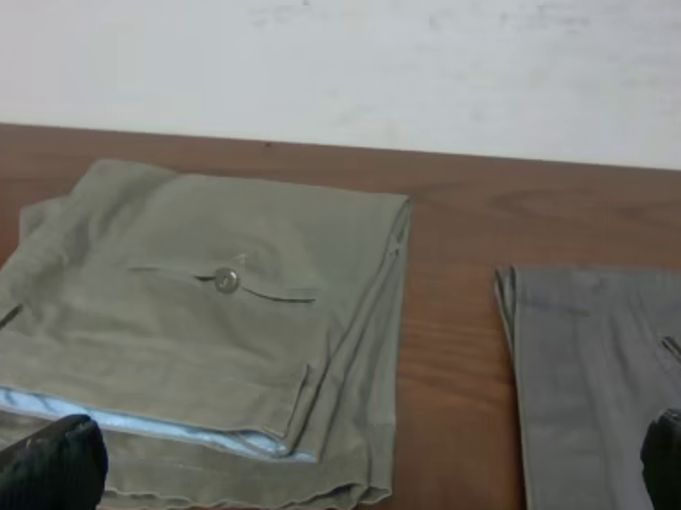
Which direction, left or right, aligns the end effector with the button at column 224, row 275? left
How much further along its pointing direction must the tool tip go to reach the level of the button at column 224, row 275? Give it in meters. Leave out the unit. 0.251
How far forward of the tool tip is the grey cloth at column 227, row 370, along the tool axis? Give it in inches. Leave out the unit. 6.7
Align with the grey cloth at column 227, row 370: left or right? left
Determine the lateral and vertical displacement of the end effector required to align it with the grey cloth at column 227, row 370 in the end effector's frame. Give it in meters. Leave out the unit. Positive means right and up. (-0.079, -0.123)
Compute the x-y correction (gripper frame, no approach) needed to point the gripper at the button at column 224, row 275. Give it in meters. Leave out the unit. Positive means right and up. (-0.099, -0.111)
